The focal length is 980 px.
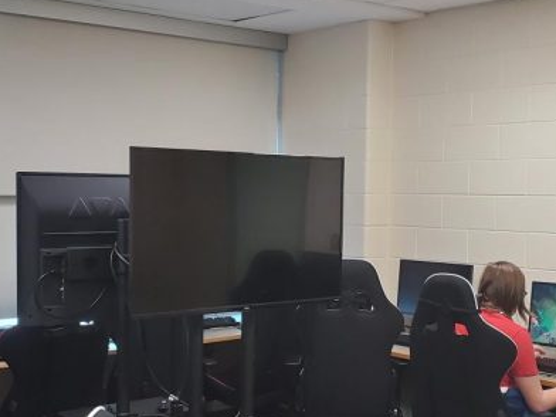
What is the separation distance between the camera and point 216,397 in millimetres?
5300

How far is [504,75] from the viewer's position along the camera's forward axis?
535 centimetres

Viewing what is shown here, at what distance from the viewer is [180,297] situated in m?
2.90

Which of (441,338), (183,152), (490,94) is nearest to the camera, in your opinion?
(183,152)

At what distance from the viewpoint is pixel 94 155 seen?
5740 millimetres

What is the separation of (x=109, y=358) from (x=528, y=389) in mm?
1764

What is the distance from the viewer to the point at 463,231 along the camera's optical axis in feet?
18.2

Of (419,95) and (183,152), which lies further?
(419,95)

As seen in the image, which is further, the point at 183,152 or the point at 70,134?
the point at 70,134

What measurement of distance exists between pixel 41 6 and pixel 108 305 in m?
2.65

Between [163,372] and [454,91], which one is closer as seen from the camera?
[163,372]

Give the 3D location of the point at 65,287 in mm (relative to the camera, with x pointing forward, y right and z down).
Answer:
(3219, -692, 258)

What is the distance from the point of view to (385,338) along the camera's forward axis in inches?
180

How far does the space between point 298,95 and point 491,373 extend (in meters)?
3.10

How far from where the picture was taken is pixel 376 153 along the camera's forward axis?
5.96 meters

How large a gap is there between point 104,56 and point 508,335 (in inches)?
120

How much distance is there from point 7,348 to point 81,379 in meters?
0.34

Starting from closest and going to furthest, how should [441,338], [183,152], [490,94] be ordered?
[183,152] → [441,338] → [490,94]

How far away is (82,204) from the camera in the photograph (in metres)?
3.28

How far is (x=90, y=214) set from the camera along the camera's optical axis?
329cm

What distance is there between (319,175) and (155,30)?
2.88 m

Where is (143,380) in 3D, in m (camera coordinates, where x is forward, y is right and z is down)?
(4.40, -0.60, 0.78)

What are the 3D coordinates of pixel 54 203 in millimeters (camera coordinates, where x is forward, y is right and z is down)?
(3232, -728, -14)
